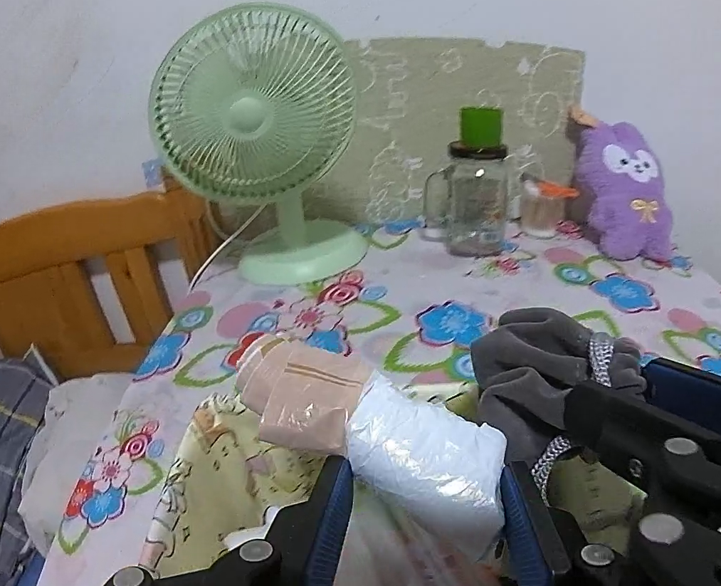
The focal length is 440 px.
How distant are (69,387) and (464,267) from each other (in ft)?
1.984

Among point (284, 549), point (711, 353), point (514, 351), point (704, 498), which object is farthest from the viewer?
point (711, 353)

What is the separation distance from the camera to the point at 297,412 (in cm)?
11.9

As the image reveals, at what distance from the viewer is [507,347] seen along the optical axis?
133 mm

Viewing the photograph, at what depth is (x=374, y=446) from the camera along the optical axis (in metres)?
0.112

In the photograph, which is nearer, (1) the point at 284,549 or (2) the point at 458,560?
(1) the point at 284,549

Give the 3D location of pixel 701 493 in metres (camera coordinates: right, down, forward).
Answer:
(0.057, 0.032, 0.052)

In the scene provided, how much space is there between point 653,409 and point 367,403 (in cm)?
7.6

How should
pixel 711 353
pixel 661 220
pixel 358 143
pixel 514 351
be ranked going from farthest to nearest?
pixel 358 143 > pixel 661 220 > pixel 711 353 > pixel 514 351

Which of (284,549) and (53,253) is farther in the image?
(53,253)

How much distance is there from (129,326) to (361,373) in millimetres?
773

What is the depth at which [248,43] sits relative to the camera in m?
0.359

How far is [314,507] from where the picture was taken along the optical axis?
0.299ft

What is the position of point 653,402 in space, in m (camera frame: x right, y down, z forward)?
(0.091, 0.032, 0.112)

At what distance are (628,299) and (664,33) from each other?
0.467 metres

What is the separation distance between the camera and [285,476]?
227 mm

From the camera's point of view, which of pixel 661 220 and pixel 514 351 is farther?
pixel 661 220

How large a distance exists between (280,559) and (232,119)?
0.394 metres

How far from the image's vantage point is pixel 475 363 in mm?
141

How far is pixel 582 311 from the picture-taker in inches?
16.51

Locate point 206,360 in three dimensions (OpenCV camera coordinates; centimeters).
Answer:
(-15.4, 6.2, 41.1)

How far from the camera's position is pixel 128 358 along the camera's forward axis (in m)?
0.790

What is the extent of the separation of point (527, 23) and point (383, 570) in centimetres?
66.5
